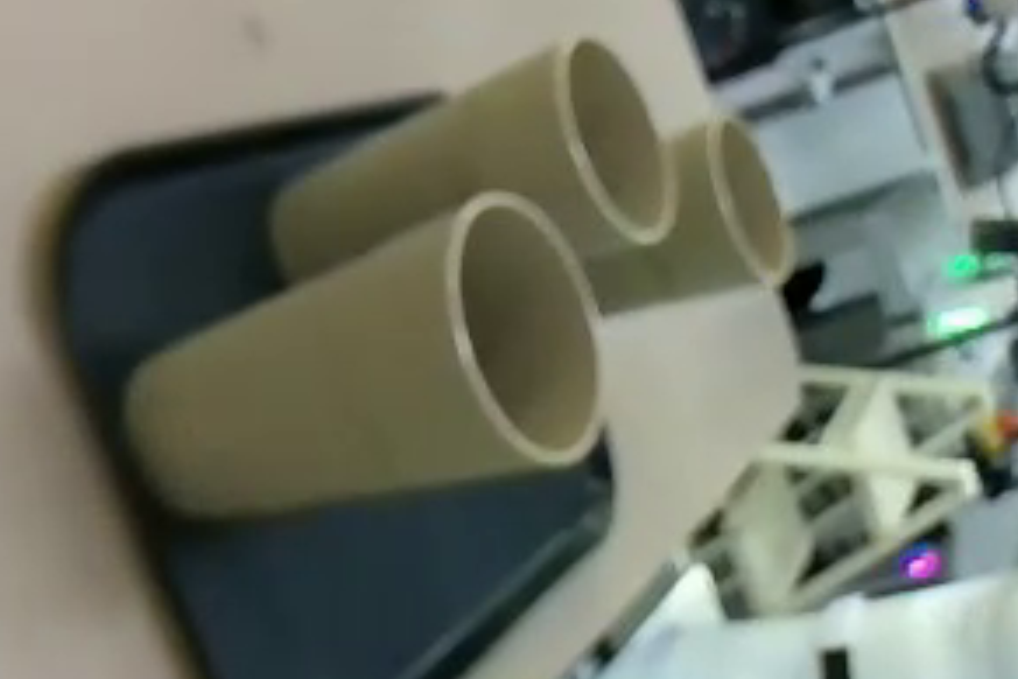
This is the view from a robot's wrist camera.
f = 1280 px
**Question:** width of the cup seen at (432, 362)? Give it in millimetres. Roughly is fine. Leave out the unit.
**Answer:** 73

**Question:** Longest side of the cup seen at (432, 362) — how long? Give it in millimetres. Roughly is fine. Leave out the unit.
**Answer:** 169

